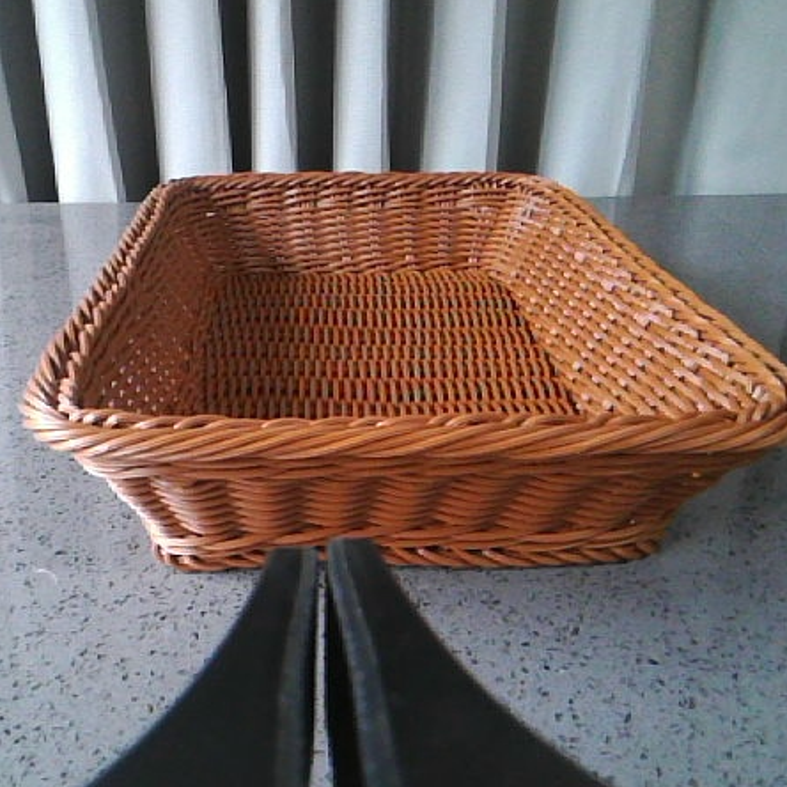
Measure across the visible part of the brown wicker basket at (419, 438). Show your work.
Physical size ~ 24.4 cm
Edge pixels: (34, 373), (782, 365)
Size in pixels = sqrt((782 - 34)**2 + (373 - 365)**2) = 748 px
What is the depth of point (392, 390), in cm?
40.4
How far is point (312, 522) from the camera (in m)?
0.28
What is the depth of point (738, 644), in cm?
26.6
